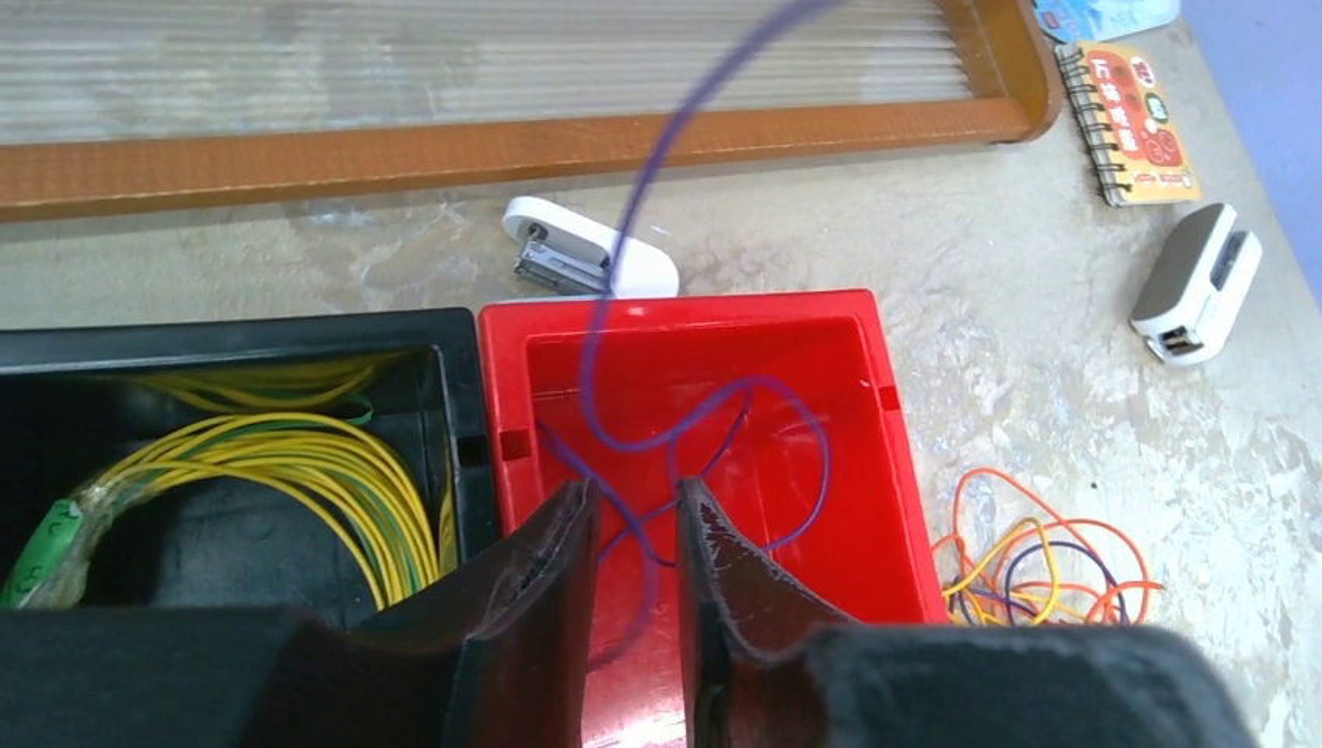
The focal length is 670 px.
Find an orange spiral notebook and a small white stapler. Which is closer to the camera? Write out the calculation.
Orange spiral notebook: pixel (1121, 112), depth ~ 39.4 cm
Small white stapler: pixel (1191, 299), depth ~ 35.1 cm
Compare the depths: 35.1 < 39.4
Closer to the camera: small white stapler
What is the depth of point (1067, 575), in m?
0.314
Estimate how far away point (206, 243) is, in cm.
21.4
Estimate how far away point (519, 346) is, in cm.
16.2
